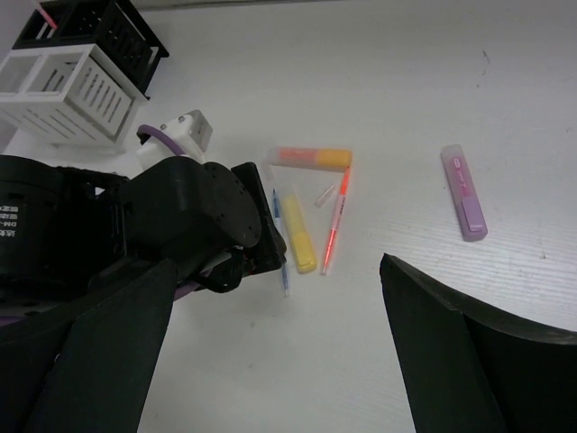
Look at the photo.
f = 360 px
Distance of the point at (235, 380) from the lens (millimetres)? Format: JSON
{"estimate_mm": 405}
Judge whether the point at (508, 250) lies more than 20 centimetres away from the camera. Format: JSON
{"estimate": true}
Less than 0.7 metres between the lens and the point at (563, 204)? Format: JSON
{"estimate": true}
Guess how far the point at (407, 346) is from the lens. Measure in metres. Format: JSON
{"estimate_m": 0.115}
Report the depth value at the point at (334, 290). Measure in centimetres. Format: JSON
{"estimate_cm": 41.2}
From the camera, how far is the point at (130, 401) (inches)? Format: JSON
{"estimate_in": 4.2}
